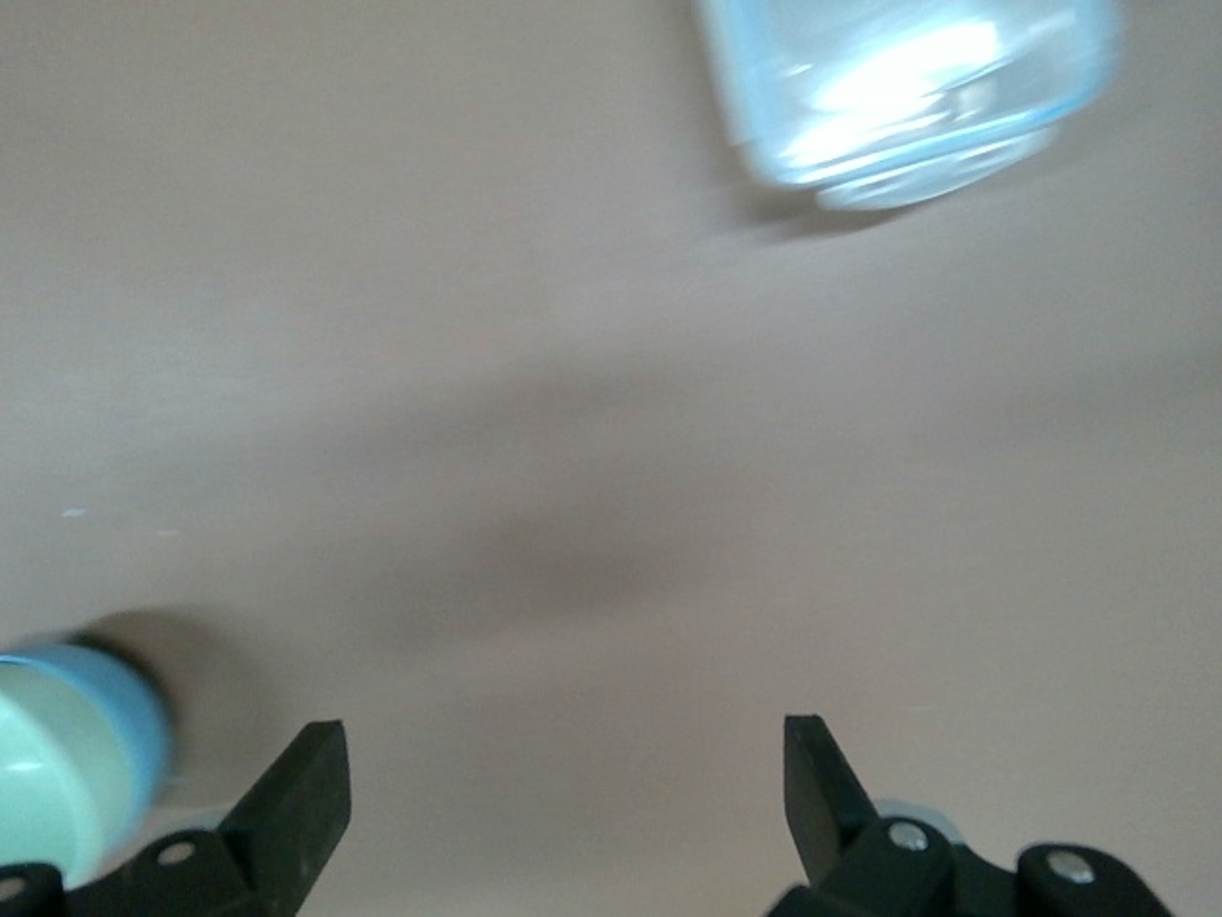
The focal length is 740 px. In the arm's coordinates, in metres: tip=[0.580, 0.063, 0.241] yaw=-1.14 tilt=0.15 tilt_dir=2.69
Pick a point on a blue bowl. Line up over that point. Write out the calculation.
Blue bowl: at (128, 713)
Where the gripper would land: (641, 482)
Offset right in the picture ≈ -0.288 m
Offset up in the picture ≈ -0.131 m
Picture right, in the arm's axes = (cos(yaw), sin(yaw)) = (cos(-1.14), sin(-1.14)) = (0.418, -0.909)
Picture up, in the arm's axes = (-sin(yaw), cos(yaw)) = (0.909, 0.418)
Move = offset right × picture right + offset up × picture up = -0.288 × (0.418, -0.909) + (-0.131) × (0.909, 0.418) = (-0.239, 0.207) m
Goal = tip + move = (0.580, 0.063) + (-0.239, 0.207) = (0.341, 0.270) m
Distance to move = √((-0.239)² + 0.207²) = 0.316 m
Lined up to begin with (within 0.02 m)? 0.316 ≥ 0.02, so no
